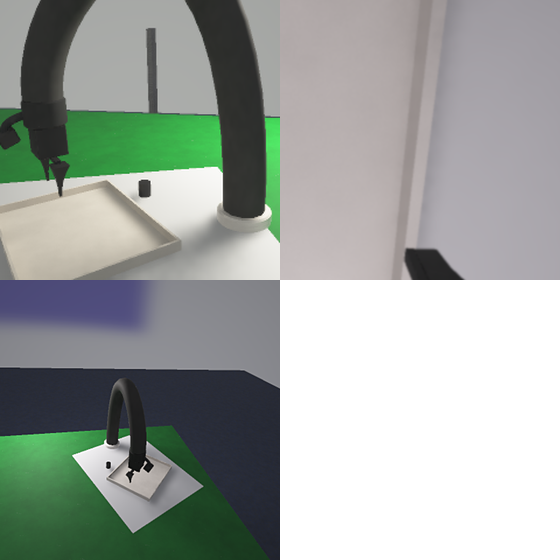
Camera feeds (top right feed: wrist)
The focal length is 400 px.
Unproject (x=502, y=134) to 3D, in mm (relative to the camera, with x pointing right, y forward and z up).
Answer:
(28, 160, 2)

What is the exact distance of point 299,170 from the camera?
14.1cm

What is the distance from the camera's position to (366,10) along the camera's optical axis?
131 mm

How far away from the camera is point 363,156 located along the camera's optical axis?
0.146 metres

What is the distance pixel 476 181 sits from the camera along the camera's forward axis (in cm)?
16.3

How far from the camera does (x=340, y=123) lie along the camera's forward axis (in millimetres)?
140

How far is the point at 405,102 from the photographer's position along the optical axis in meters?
0.144

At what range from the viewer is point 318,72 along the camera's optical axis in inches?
5.22

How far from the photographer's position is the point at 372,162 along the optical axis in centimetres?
14.7

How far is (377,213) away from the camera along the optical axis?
0.505 feet
